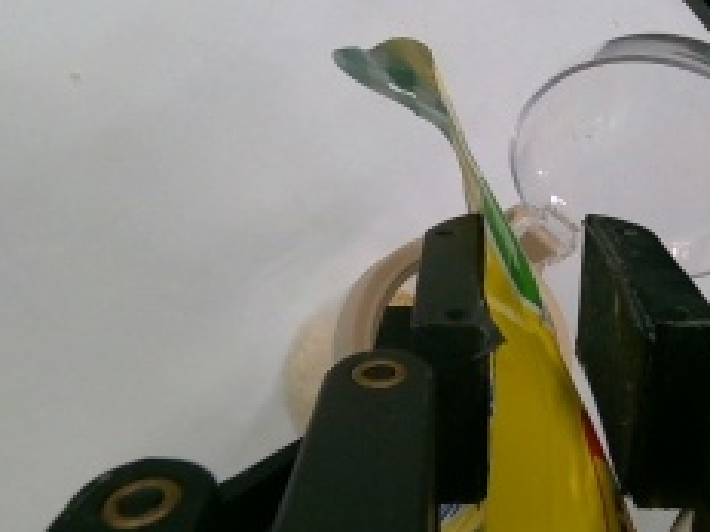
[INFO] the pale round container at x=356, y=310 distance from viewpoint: 205 mm
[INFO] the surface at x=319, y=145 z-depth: 315 mm
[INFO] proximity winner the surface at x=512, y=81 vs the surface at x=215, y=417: the surface at x=215, y=417
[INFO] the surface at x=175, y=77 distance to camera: 303 mm
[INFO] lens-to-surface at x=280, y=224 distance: 300 mm
